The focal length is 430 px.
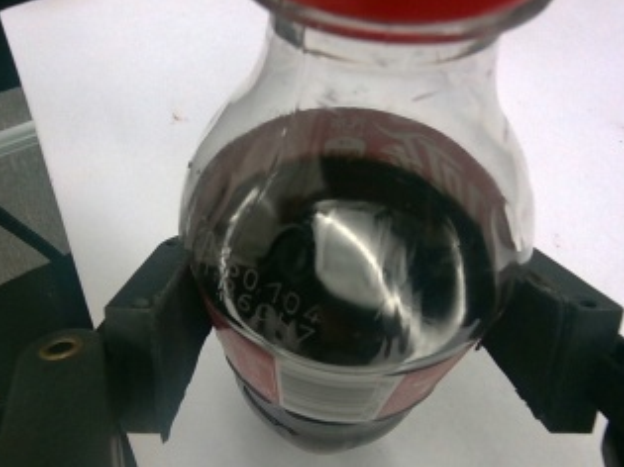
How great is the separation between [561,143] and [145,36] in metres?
0.293

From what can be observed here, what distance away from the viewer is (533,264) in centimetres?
8.8

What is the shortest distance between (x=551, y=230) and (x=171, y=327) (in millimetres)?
206

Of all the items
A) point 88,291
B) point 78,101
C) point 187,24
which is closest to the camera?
point 88,291

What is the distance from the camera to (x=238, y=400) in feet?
0.586

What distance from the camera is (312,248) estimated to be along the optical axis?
6.8 cm

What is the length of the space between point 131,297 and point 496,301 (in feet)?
0.204

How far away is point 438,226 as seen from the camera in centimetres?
7.0

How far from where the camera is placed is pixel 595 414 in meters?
0.075

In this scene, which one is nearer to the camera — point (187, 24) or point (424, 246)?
point (424, 246)

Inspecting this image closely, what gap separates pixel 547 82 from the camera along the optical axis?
0.925ft

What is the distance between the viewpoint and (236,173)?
0.241 ft

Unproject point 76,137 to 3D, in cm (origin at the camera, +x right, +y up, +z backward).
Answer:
(-14.7, 6.0, -26.3)

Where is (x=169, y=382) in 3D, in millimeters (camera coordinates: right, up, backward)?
(-25, -26, -73)

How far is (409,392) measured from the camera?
0.081 meters

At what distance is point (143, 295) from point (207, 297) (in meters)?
0.011

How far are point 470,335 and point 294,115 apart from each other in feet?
0.154

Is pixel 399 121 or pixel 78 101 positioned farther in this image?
pixel 78 101

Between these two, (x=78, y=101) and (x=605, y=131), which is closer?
(x=605, y=131)

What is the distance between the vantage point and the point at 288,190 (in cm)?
6.9

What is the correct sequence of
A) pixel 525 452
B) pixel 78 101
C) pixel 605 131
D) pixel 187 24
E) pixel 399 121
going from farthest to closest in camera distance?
pixel 187 24 → pixel 78 101 → pixel 605 131 → pixel 525 452 → pixel 399 121

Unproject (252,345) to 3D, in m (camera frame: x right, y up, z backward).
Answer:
(-0.010, -0.019, -0.073)

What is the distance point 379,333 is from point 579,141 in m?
0.245
